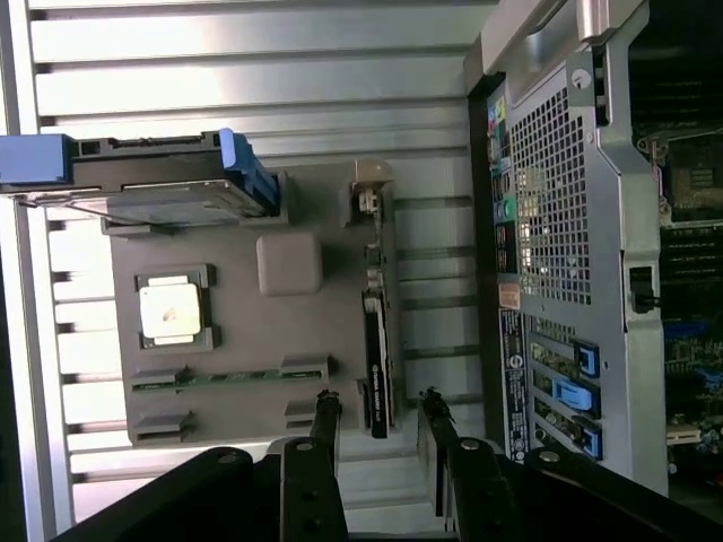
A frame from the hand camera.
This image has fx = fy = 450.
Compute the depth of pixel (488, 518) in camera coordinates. 7.6 centimeters
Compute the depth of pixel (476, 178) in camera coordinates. 33.4 centimeters
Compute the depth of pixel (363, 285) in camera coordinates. 34.9 centimeters
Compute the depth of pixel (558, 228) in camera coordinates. 24.1 centimeters
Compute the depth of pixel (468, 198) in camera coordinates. 35.3 centimeters
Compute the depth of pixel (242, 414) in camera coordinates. 34.4 centimeters
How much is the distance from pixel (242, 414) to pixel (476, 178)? 25.4 centimeters
